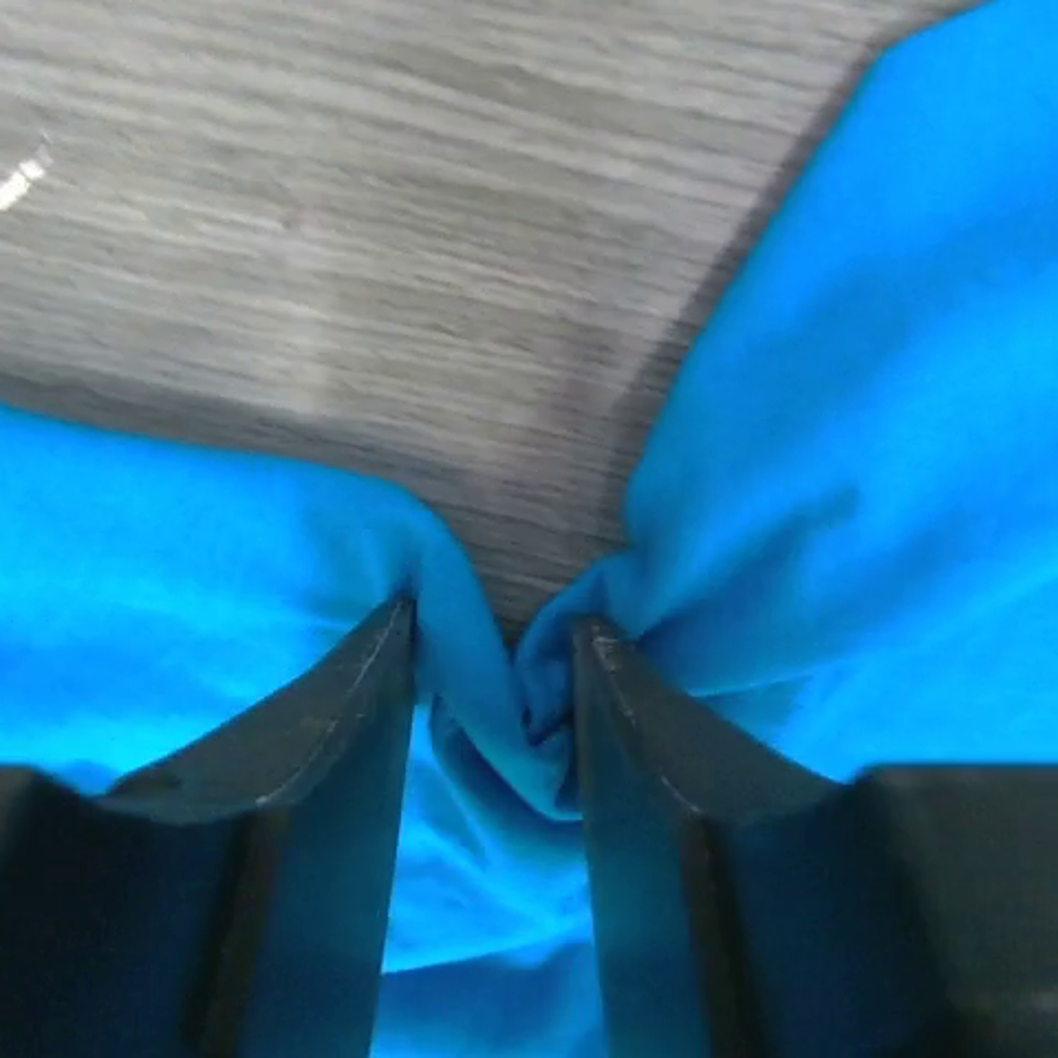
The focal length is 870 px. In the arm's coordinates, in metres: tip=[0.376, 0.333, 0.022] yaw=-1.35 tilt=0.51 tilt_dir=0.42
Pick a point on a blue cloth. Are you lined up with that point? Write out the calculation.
Blue cloth: at (915, 505)
Spot straight below the gripper: (489, 632)
Error right in the image ≈ 0.062 m
Error up in the image ≈ 0.030 m
Image right, in the arm's axes = (cos(yaw), sin(yaw)) = (cos(-1.35), sin(-1.35)) = (0.219, -0.976)
Image up, in the arm's axes = (-sin(yaw), cos(yaw)) = (0.976, 0.219)
Move = error right × image right + error up × image up = 0.062 × (0.219, -0.976) + 0.030 × (0.976, 0.219) = (0.043, -0.054) m
Target = tip + move = (0.376, 0.333) + (0.043, -0.054) = (0.419, 0.279) m
Distance to move = √(0.043² + (-0.054)²) = 0.069 m
Lined up (within 0.02 m)? 0.069 ≥ 0.02, so no
